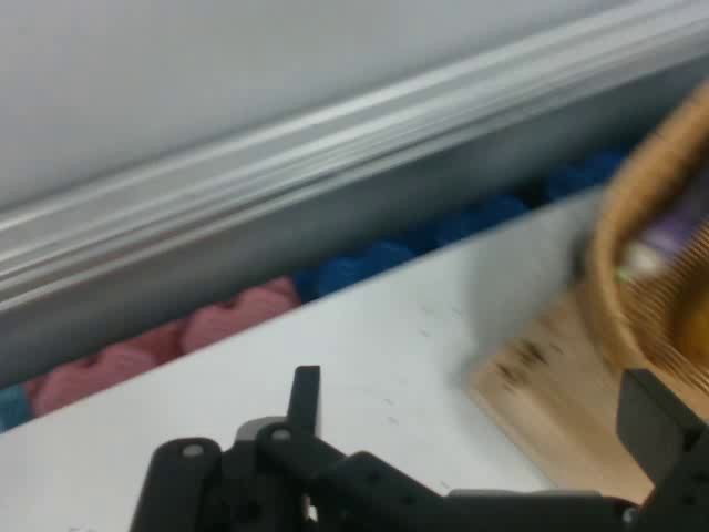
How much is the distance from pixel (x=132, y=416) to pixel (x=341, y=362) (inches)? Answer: 5.6
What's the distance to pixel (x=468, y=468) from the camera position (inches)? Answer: 17.1
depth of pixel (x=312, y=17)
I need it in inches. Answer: 18.6
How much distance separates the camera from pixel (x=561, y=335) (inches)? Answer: 18.0
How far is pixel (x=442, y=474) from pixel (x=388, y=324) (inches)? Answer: 4.2
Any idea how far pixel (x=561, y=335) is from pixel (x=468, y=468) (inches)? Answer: 4.3
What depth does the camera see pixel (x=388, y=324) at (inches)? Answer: 18.7
